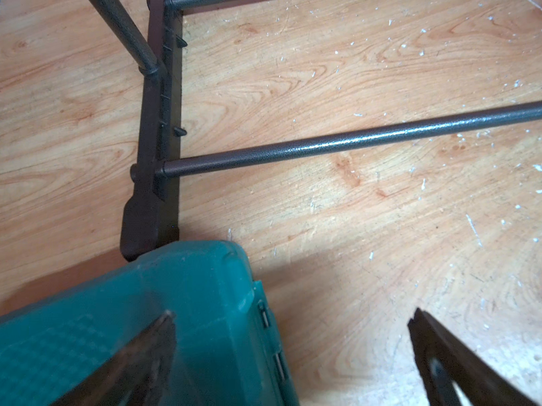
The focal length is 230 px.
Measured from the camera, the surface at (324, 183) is 0.179 meters away.
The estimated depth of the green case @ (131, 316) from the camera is 0.115 meters.
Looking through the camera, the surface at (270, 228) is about 0.174 meters away.
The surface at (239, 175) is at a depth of 0.191 meters.
